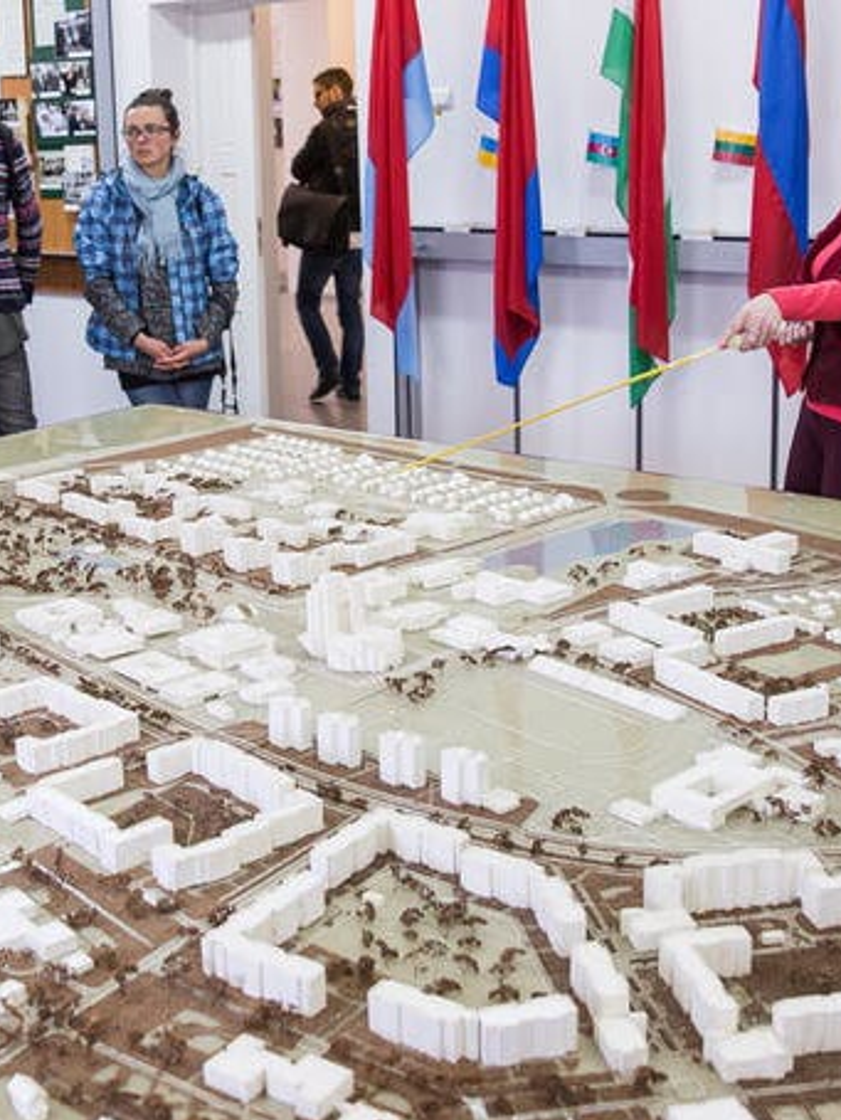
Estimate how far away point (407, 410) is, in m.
7.570
